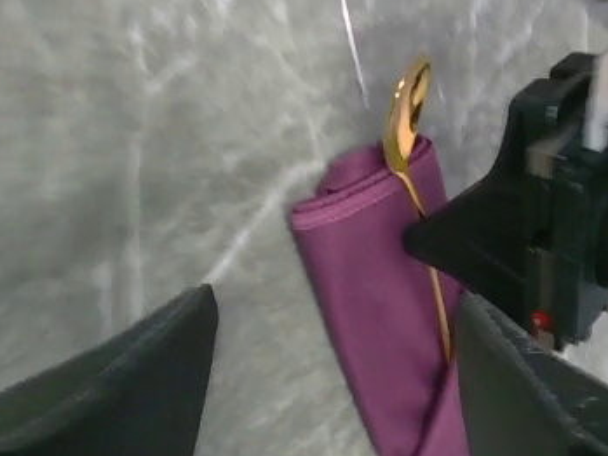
pixel x=290, y=96 vs pixel x=14, y=422 nearer camera: pixel x=14, y=422
